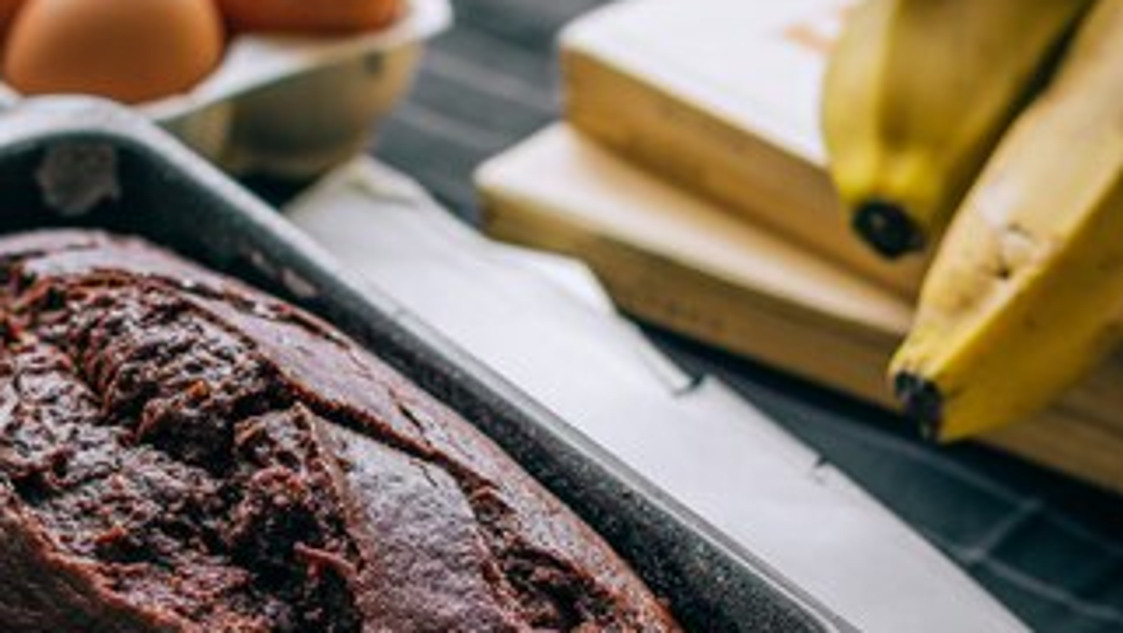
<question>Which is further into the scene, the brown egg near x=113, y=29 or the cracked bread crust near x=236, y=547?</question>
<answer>It's the brown egg.</answer>
